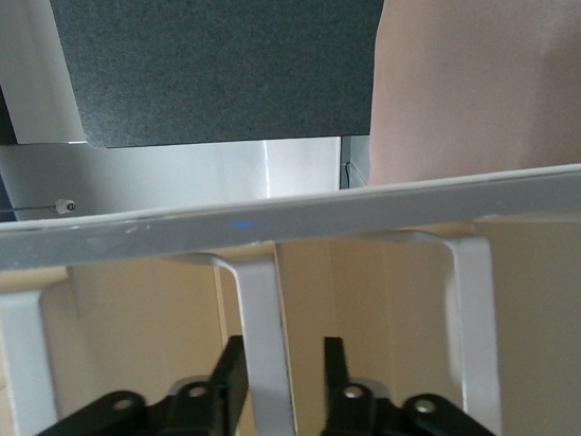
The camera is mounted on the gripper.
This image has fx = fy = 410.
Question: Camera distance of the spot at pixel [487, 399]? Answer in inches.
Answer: 5.1

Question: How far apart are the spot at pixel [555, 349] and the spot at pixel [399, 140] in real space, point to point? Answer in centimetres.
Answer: 31.0

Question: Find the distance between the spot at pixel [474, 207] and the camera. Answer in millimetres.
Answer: 118

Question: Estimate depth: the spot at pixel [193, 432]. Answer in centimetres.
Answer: 9.5

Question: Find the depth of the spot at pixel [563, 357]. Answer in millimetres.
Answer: 181

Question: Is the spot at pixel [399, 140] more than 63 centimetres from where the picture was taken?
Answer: No.

